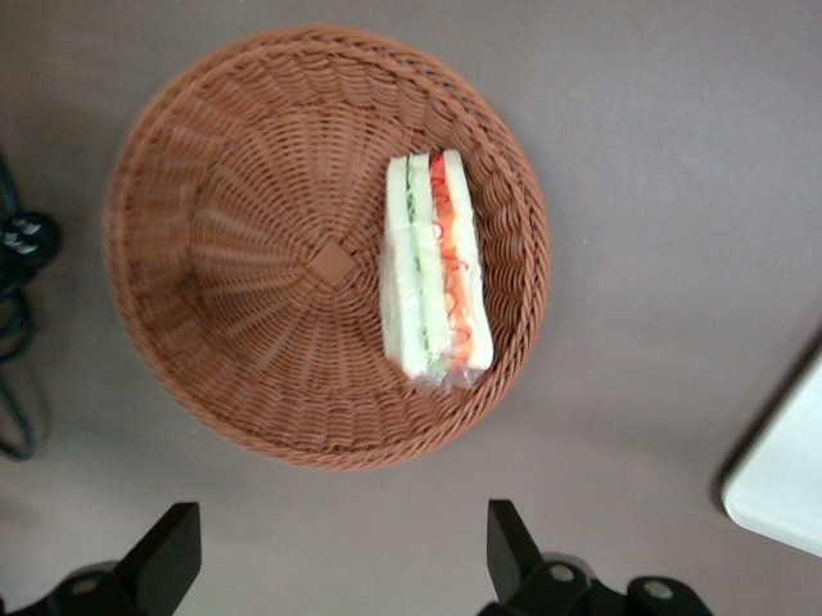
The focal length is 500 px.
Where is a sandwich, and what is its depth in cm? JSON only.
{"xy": [434, 266], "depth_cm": 28.2}
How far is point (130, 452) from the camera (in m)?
0.439
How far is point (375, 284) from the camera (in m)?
0.360
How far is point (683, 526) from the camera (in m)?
0.433
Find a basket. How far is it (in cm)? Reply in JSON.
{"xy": [244, 271], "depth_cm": 36.4}
